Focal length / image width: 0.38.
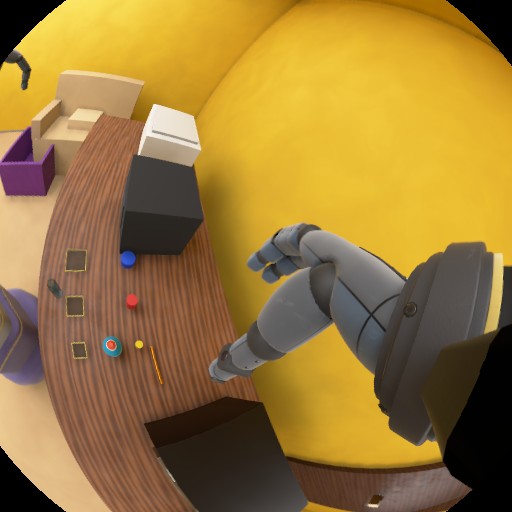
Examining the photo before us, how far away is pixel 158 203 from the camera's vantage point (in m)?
0.479

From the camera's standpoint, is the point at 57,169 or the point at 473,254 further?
the point at 57,169

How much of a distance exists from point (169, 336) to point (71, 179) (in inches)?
30.06

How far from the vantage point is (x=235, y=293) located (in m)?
1.202

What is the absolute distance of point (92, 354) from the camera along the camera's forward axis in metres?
0.349

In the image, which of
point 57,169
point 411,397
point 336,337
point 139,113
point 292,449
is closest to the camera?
point 411,397

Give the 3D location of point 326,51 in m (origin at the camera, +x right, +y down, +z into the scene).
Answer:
(0.434, -1.259, 0.635)

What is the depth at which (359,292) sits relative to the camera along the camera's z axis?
2.06 inches

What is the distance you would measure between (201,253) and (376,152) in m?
0.830

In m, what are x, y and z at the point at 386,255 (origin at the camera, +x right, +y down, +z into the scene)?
(0.463, -0.002, 0.573)

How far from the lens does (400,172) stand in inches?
20.20

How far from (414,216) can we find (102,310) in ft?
3.439

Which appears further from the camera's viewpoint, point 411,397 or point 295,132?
point 295,132

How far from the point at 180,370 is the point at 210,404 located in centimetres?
14.8

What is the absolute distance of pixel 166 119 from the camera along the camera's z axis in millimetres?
735

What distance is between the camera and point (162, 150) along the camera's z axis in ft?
2.358

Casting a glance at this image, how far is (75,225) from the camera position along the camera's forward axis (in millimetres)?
461

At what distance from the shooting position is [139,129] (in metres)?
0.881

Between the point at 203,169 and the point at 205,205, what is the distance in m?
0.390

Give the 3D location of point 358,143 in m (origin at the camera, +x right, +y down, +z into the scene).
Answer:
(0.426, -0.467, 0.624)

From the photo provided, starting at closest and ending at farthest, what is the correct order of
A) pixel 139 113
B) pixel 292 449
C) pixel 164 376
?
1. pixel 164 376
2. pixel 292 449
3. pixel 139 113

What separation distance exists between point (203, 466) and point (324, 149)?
1163 millimetres
